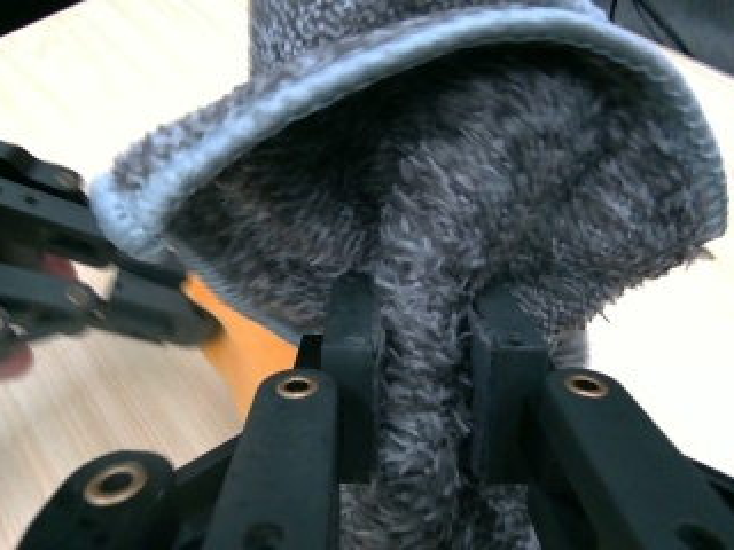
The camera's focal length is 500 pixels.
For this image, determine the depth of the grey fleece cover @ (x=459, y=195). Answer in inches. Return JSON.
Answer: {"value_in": 3.5}
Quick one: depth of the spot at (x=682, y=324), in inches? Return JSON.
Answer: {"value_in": 10.3}
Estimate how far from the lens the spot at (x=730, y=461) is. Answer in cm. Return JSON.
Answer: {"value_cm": 22.3}
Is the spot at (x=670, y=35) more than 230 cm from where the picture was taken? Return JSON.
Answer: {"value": false}
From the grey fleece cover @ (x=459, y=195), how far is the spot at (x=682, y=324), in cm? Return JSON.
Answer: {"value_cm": 23.2}
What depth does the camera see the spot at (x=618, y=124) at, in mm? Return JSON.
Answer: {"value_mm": 91}
